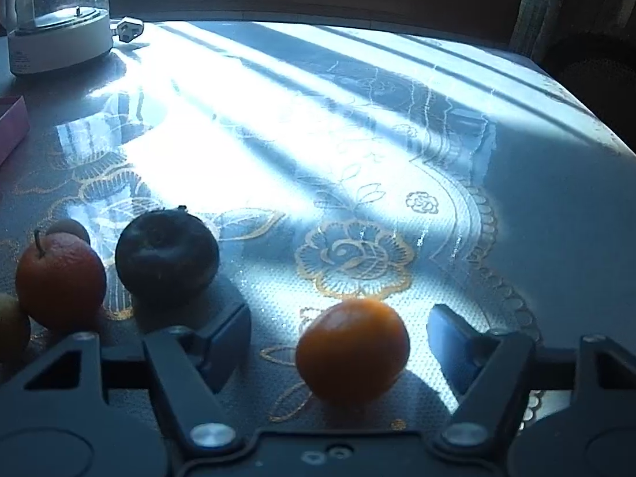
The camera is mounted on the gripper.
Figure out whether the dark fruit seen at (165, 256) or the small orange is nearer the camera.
the small orange
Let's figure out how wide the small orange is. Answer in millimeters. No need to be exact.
approx. 38 mm
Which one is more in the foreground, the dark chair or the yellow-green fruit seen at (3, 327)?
the yellow-green fruit
